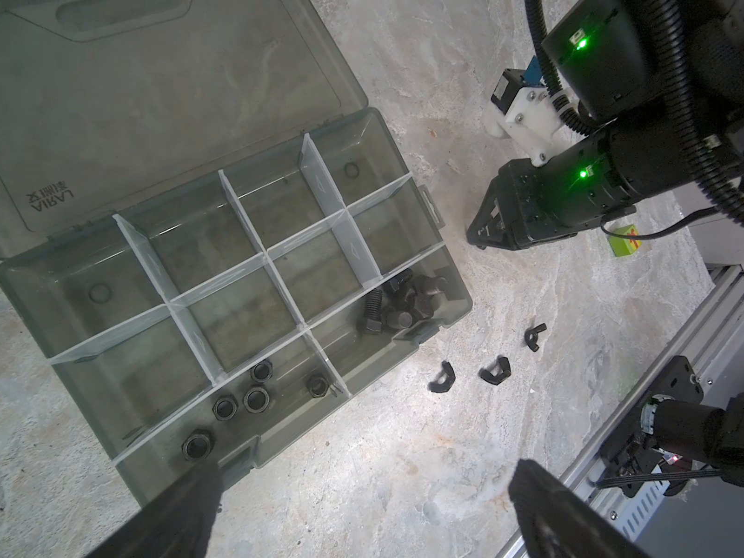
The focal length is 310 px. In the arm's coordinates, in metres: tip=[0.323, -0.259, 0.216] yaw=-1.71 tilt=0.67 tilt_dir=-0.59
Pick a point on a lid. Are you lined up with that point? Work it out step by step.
Lid: at (101, 99)
Going straight down, the gripper lands at: (298, 380)
Error right in the picture ≈ -0.163 m
Error up in the picture ≈ 0.219 m
Picture right, in the arm's axes = (cos(yaw), sin(yaw)) = (cos(-1.71), sin(-1.71)) = (-0.139, -0.990)
Picture up, in the arm's axes = (-sin(yaw), cos(yaw)) = (0.990, -0.139)
Move = error right × picture right + error up × picture up = -0.163 × (-0.139, -0.990) + 0.219 × (0.990, -0.139) = (0.239, 0.131) m
New position = tip + move = (0.323, -0.259) + (0.239, 0.131) = (0.562, -0.128) m
Length of the move = √(0.239² + 0.131²) = 0.273 m
Lined up (within 0.02 m)? 0.273 ≥ 0.02, so no
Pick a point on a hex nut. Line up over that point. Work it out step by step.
Hex nut: at (197, 446)
Going straight down, the gripper lands at: (298, 380)
Error right in the picture ≈ -0.079 m
Error up in the picture ≈ -0.045 m
Picture right, in the arm's axes = (cos(yaw), sin(yaw)) = (cos(-1.71), sin(-1.71)) = (-0.139, -0.990)
Picture up, in the arm's axes = (-sin(yaw), cos(yaw)) = (0.990, -0.139)
Move = error right × picture right + error up × picture up = -0.079 × (-0.139, -0.990) + (-0.045) × (0.990, -0.139) = (-0.034, 0.084) m
New position = tip + move = (0.323, -0.259) + (-0.034, 0.084) = (0.289, -0.175) m
Length of the move = √((-0.034)² + 0.084²) = 0.091 m
Lined up before the move (within 0.02 m)? 0.091 ≥ 0.02, so no
